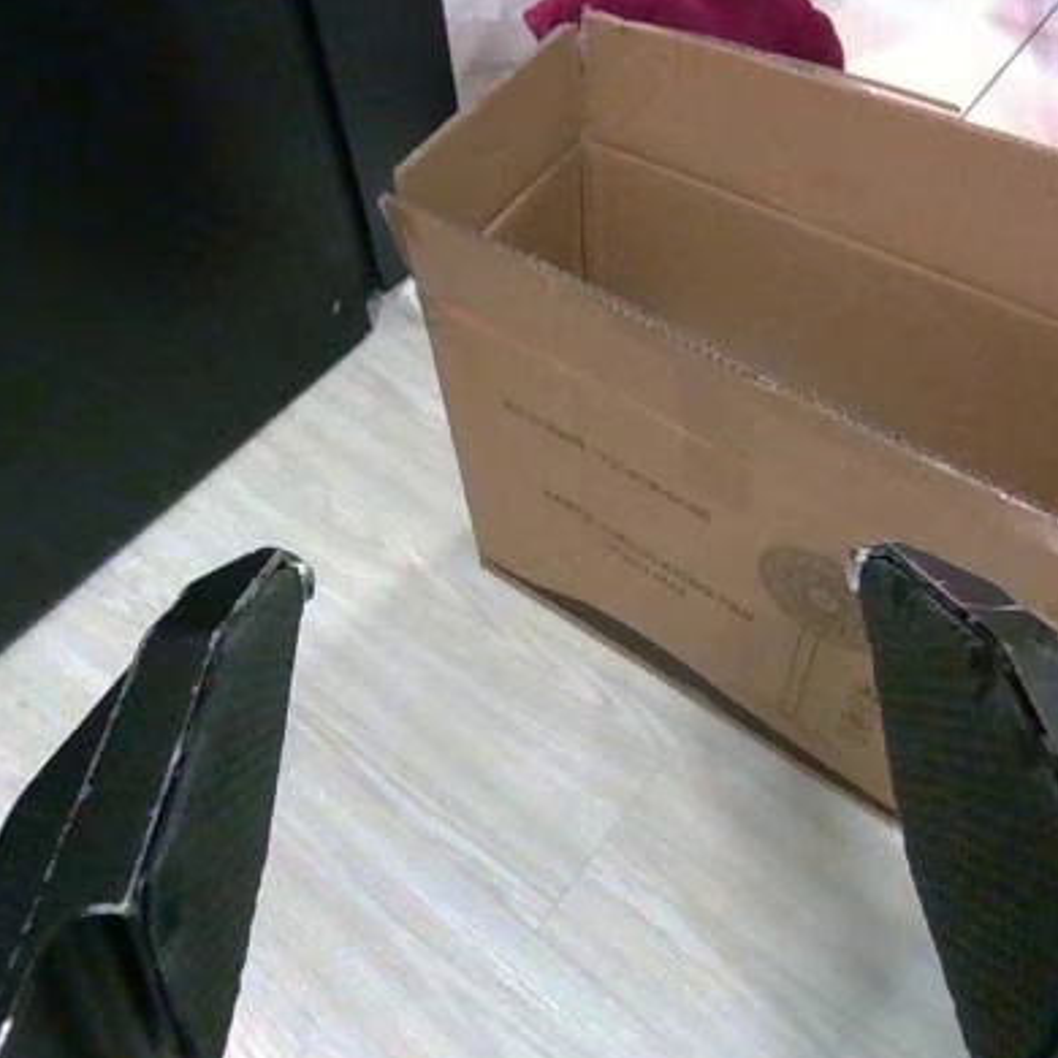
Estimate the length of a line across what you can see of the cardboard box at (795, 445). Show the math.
Physical size: about 39.0 cm
Edges: (716, 693), (906, 104)
Size in the image = sqrt((906 - 716)^2 + (693 - 104)^2) = 619 px
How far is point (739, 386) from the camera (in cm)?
49.0
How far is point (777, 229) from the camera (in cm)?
66.6
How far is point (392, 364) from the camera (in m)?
1.017
